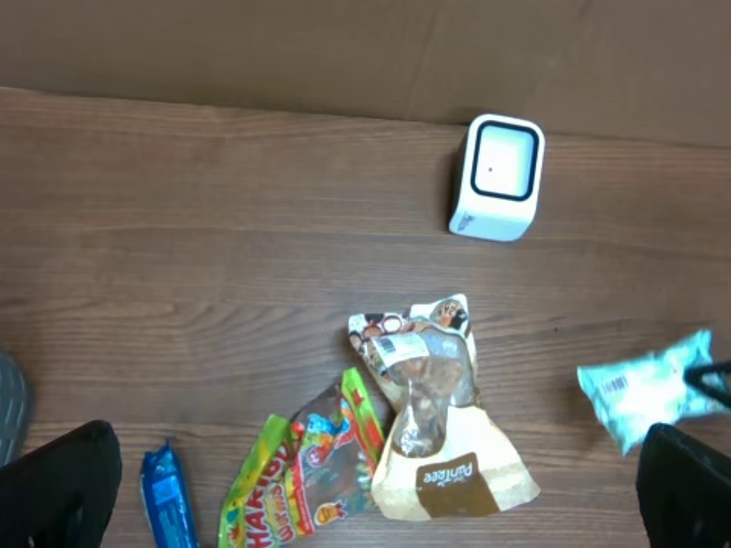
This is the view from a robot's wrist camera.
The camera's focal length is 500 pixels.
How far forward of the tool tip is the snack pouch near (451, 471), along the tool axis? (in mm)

273 millimeters

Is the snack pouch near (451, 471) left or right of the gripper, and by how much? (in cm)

7.3 centimeters right

